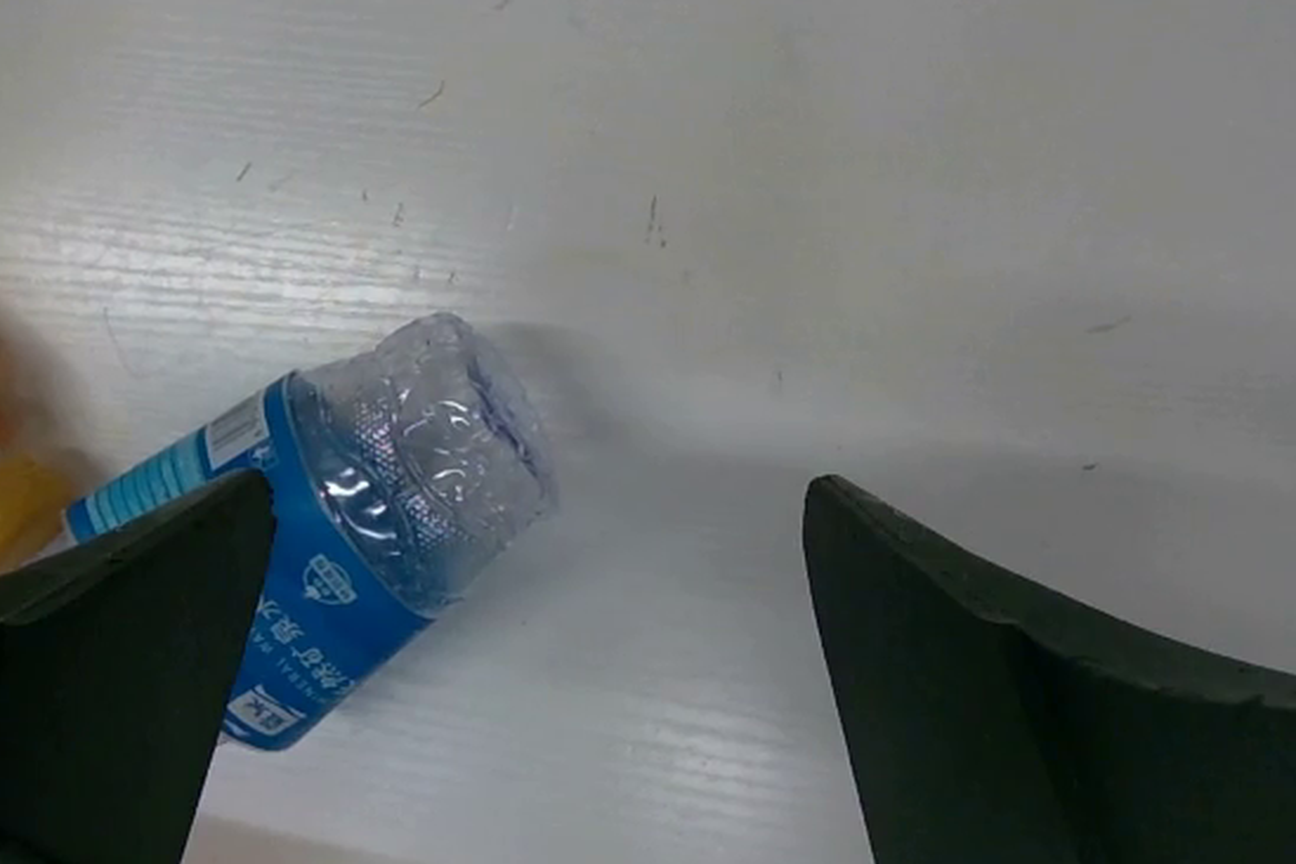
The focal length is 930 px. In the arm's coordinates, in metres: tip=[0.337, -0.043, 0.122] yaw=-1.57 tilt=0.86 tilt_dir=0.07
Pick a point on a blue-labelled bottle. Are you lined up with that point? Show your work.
Blue-labelled bottle: at (411, 478)
Where the gripper would land if lowered straight down: (584, 440)
Error right in the image ≈ -0.032 m
Error up in the image ≈ -0.003 m
Image right, in the arm's axes = (cos(yaw), sin(yaw)) = (cos(-1.57), sin(-1.57)) = (0.001, -1.000)
Image up, in the arm's axes = (-sin(yaw), cos(yaw)) = (1.000, 0.001)
Move = error right · image right + error up · image up = -0.032 · (0.001, -1.000) + (-0.003) · (1.000, 0.001) = (-0.003, 0.032) m
New position = tip + move = (0.337, -0.043) + (-0.003, 0.032) = (0.334, -0.011) m
Length of the move = √((-0.003)² + 0.032²) = 0.032 m
Lined up (within 0.02 m)? 0.032 ≥ 0.02, so no
